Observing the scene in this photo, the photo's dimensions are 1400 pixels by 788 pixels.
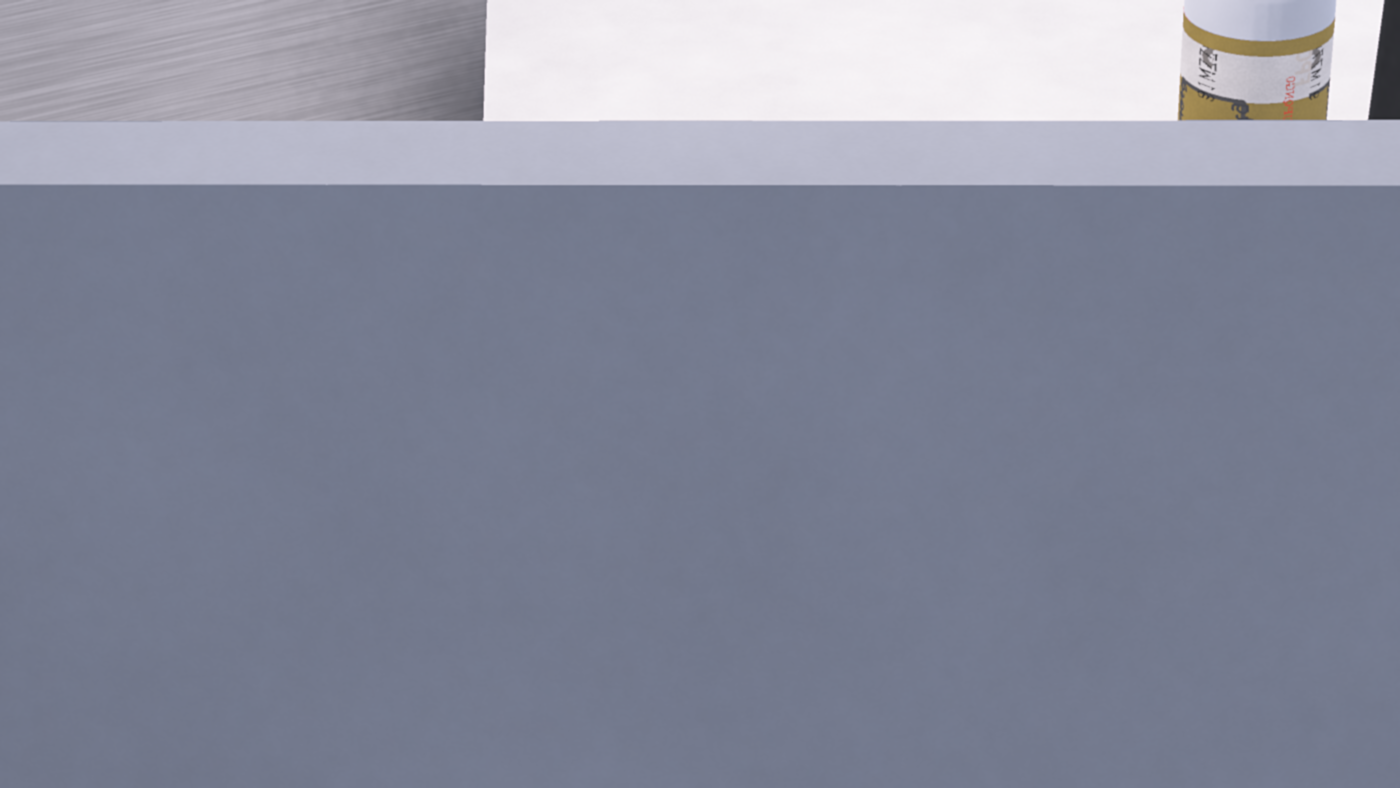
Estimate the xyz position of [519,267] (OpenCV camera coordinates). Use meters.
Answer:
(-0.025, -0.017, 0.391)

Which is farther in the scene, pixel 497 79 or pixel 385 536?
pixel 497 79

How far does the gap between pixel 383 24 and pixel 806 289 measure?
44.7cm

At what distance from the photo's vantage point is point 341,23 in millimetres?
808

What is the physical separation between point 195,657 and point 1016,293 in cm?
13.5

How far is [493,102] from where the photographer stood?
1.106m

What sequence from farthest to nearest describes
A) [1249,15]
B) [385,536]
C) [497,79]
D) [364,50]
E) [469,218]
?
[497,79] → [1249,15] → [364,50] → [385,536] → [469,218]

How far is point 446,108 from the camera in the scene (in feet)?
2.778

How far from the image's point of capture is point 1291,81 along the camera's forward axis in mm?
941

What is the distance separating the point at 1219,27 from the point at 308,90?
1.005 ft

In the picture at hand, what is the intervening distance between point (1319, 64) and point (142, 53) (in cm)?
39.0

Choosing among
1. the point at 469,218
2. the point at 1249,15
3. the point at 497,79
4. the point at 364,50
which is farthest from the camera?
the point at 497,79

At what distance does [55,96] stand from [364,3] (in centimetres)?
9.0

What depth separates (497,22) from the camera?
117.2 cm

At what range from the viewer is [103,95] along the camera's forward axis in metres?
0.788

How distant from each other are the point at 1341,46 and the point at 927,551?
76.3cm

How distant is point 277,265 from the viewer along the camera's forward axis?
394mm

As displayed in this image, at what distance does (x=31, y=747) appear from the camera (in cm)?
44.0

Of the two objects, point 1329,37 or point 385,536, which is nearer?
point 385,536

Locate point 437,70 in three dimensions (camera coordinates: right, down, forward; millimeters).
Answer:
(-76, -94, 835)

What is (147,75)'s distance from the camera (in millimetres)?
790

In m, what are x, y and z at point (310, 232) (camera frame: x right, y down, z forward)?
(-0.053, -0.022, 0.391)

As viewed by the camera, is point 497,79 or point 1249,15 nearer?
point 1249,15
